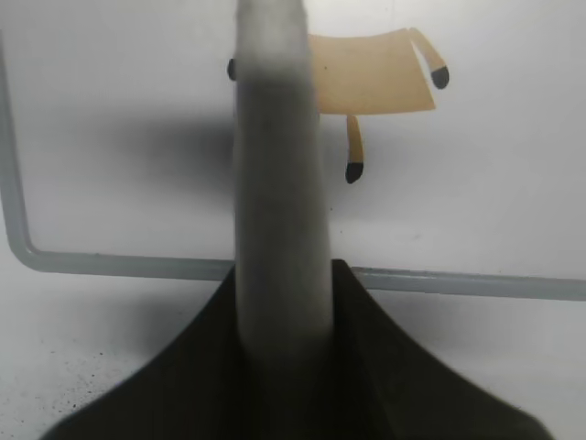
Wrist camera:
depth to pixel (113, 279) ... 6.8 in
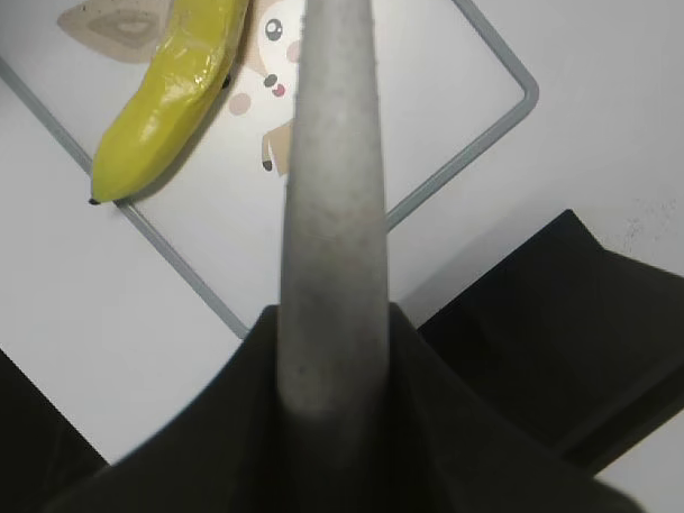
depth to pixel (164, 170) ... 11.8 in
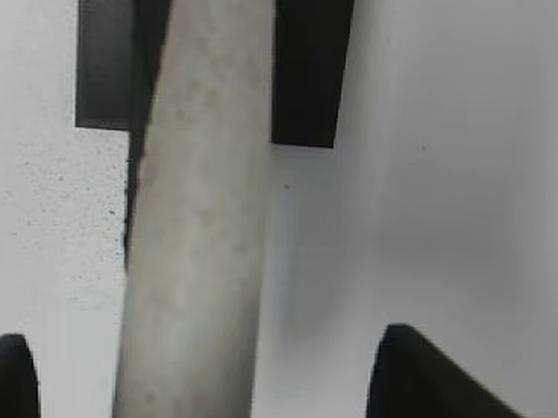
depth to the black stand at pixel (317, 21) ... 8.5 in
